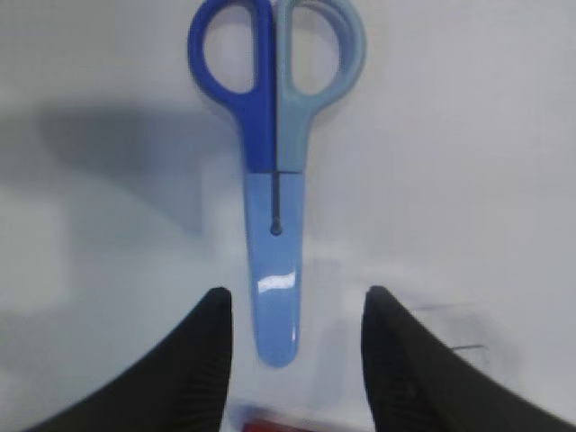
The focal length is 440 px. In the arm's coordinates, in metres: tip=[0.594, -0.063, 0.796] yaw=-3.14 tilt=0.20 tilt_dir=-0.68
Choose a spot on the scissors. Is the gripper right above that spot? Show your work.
Scissors: at (274, 180)
Where the gripper would land: (309, 273)
Error right in the image ≈ -0.012 m
Error up in the image ≈ 0.033 m
Image right, in the arm's axes = (cos(yaw), sin(yaw)) = (cos(-3.14), sin(-3.14)) = (-1.000, -0.002)
Image up, in the arm's axes = (-sin(yaw), cos(yaw)) = (0.002, -1.000)
Move = error right * image right + error up * image up = -0.012 * (-1.000, -0.002) + 0.033 * (0.002, -1.000) = (0.012, -0.033) m
Target = tip + move = (0.594, -0.063) + (0.012, -0.033) = (0.606, -0.096) m
Length of the move = sqrt(0.012^2 + (-0.033)^2) = 0.035 m
Lined up (within 0.02 m)? 0.035 >= 0.02, so no
